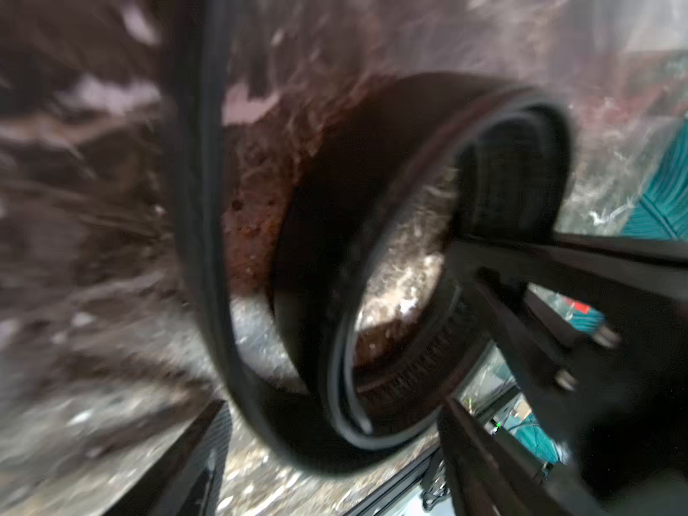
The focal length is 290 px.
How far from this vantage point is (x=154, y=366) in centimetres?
7.6

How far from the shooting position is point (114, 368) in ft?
0.230

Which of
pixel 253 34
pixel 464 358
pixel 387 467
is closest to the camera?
pixel 253 34

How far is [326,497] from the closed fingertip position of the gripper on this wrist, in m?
0.129

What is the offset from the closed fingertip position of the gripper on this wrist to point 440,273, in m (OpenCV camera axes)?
(0.053, -0.041, 0.054)

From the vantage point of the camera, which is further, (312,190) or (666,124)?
(666,124)

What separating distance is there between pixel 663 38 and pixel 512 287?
0.221 metres

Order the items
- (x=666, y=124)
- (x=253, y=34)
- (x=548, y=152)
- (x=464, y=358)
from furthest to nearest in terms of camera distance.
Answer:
(x=666, y=124), (x=464, y=358), (x=548, y=152), (x=253, y=34)

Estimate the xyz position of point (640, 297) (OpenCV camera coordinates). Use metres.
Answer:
(0.074, 0.009, 0.076)

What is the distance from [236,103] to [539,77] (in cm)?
13.6

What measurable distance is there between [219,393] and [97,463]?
0.033 m

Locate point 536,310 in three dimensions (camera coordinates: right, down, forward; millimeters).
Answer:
(77, 20, 121)

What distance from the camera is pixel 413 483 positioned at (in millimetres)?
295

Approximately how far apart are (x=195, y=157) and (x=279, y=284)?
38 mm

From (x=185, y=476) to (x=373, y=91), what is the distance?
104mm

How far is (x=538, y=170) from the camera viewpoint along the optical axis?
0.100 meters

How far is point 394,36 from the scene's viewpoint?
7.8 cm

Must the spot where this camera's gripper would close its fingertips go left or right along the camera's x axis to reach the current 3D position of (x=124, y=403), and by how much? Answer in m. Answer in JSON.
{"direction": "left", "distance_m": 0.055}

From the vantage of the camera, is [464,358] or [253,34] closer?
[253,34]

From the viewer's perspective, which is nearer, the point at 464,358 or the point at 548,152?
the point at 548,152

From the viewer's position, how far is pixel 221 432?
88 millimetres

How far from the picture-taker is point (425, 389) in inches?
5.47

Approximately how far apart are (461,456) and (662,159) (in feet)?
1.636

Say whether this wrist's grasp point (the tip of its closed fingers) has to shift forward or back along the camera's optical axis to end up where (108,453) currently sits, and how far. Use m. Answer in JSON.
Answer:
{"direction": "back", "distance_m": 0.017}

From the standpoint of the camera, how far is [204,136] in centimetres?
6.0

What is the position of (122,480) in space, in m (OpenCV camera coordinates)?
(-0.067, 0.063, 0.086)

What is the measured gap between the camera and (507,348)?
0.110 metres
